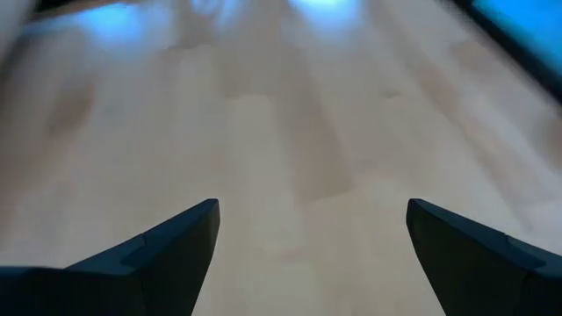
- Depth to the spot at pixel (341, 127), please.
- 0.252 meters
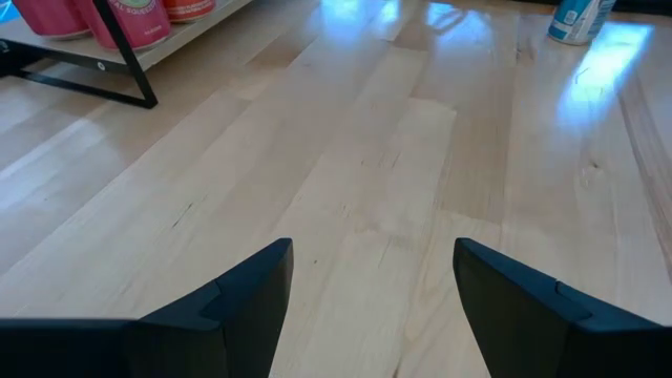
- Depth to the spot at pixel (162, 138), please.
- 0.295 meters
